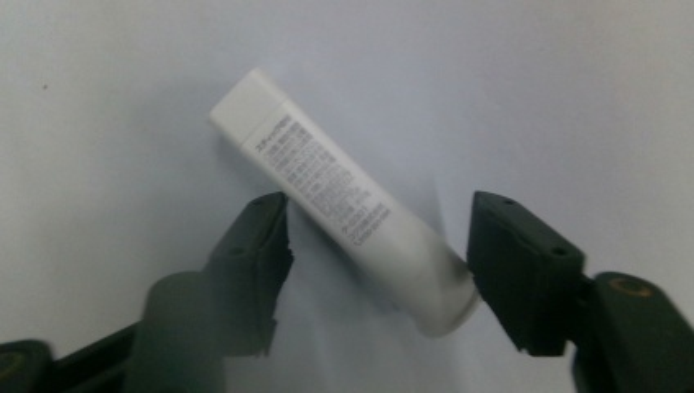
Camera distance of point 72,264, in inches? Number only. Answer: 4.2
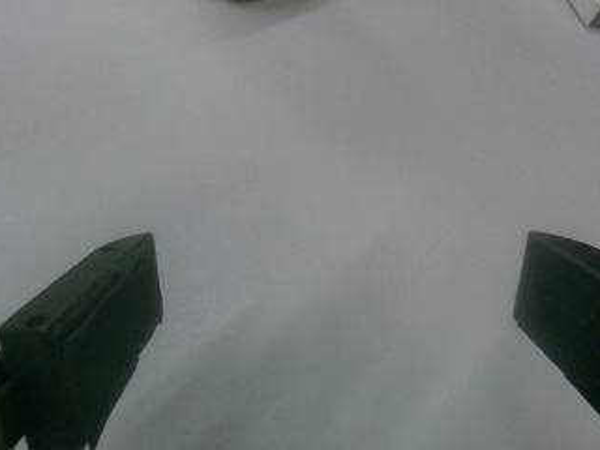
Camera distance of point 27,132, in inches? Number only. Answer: 6.9
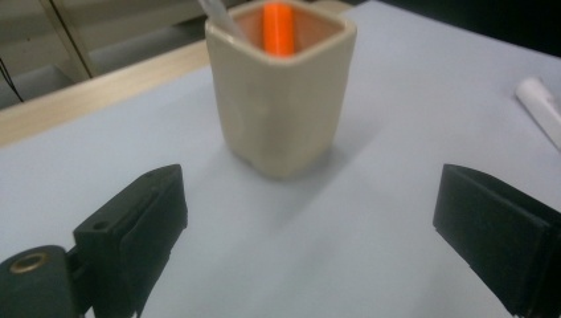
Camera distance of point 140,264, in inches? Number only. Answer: 2.7
